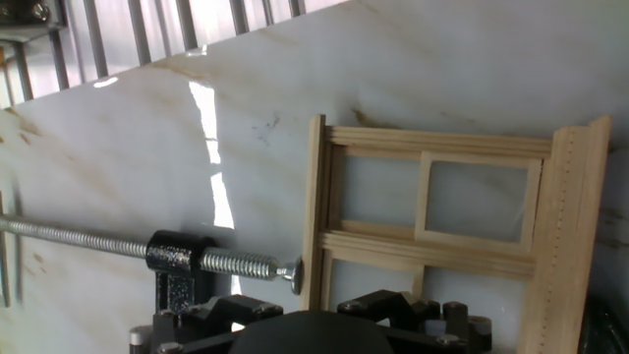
The point at (446, 167) is how far from the point at (5, 122) in centimetres? Roughly is fine. Number only.
36
What's the distance from my viewpoint to the point at (141, 115) in centimetres? Roughly is fine. Number only.
32
The point at (129, 308) and the point at (311, 57): which one is nearer to the camera?
point at (311, 57)
Tell me how far into the scene the point at (446, 167) sits, measured from the camera. Answer in centimetres. Roughly is fine. Number only.
25
